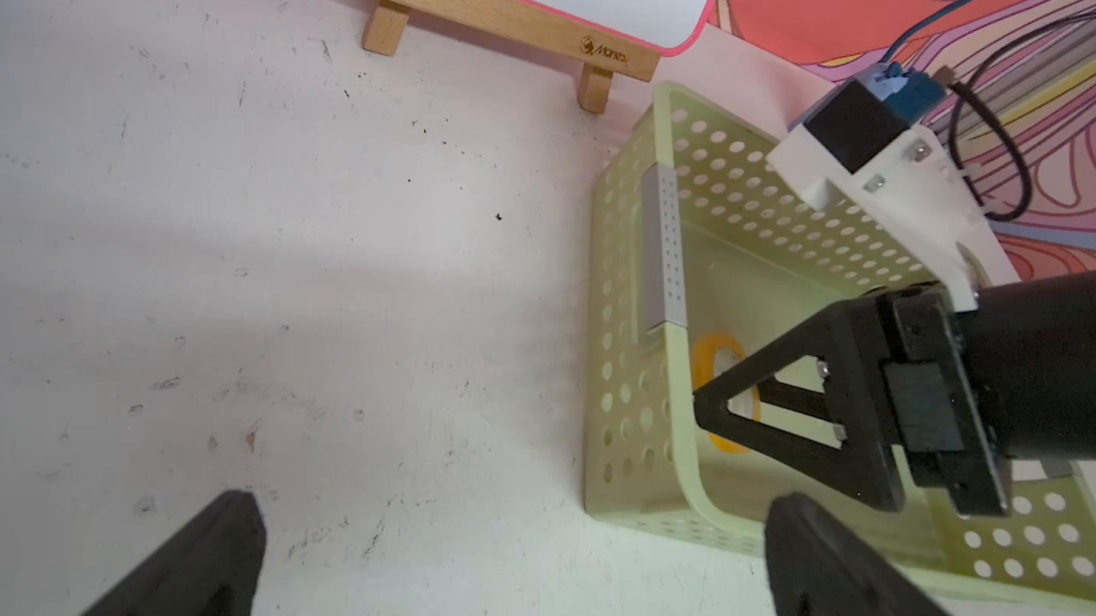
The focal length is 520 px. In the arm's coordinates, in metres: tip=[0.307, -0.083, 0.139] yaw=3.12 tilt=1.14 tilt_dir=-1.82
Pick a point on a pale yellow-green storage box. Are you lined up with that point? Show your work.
Pale yellow-green storage box: at (775, 258)
Spot straight below the gripper: (362, 575)
Gap right in the picture: about 0.270 m
Gap up in the picture: about 0.195 m
Picture right, in the arm's axes = (cos(yaw), sin(yaw)) = (cos(3.12), sin(3.12)) = (-1.000, 0.022)
Picture up, in the arm's axes = (-sin(yaw), cos(yaw)) = (-0.022, -1.000)
Move = gap right * picture right + gap up * picture up = 0.270 * (-1.000, 0.022) + 0.195 * (-0.022, -1.000) = (-0.274, -0.189) m
Target = tip + move = (0.307, -0.083) + (-0.274, -0.189) = (0.033, -0.272) m
Distance to move = sqrt((-0.274)^2 + (-0.189)^2) = 0.333 m
Lined up (within 0.02 m)? 0.333 >= 0.02, so no
